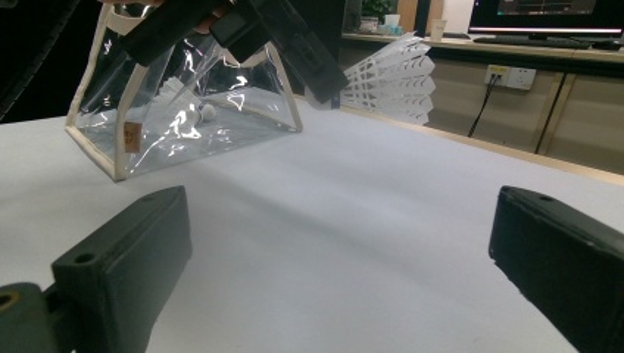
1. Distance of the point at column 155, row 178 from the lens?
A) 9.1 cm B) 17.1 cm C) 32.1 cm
C
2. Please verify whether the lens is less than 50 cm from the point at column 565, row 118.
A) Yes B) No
B
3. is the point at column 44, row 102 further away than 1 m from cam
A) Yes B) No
B
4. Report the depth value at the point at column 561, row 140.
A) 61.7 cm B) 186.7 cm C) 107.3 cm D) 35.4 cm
C
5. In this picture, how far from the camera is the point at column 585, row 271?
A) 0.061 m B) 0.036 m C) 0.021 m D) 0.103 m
A
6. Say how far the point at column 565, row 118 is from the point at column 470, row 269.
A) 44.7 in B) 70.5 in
A
